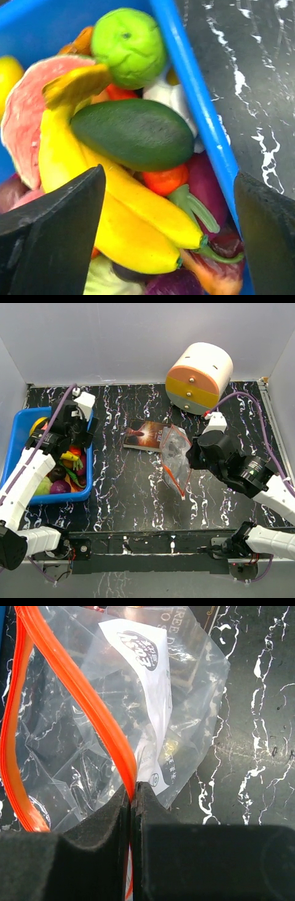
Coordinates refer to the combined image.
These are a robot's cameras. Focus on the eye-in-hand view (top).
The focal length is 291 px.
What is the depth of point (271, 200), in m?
0.10
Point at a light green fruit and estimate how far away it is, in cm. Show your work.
Location: (129, 45)
Opposite edges: (105, 14), (156, 79)
Span in pixels = √((156 - 105)² + (79 - 14)²) = 83 px
Physical span ≈ 6.7 cm
Distance = focal length × physical span / span in pixels = 291 × 6.7 / 83 = 23.5 cm
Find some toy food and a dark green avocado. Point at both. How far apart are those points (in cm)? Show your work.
Toy food: pixel (120, 154), depth ≈ 22.0 cm
Dark green avocado: pixel (134, 134), depth ≈ 21.5 cm
Difference across the image ≈ 1.9 cm
Depth difference = 22.0 - 21.5 = 0.5 cm
Straight-line distance = √(difference across the image² + depth difference²) = √(1.9² + 0.5²) = 2.0 cm
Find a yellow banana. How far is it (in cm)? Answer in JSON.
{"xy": [120, 208], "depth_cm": 23.3}
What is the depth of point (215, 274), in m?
0.32
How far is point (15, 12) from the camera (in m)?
0.27
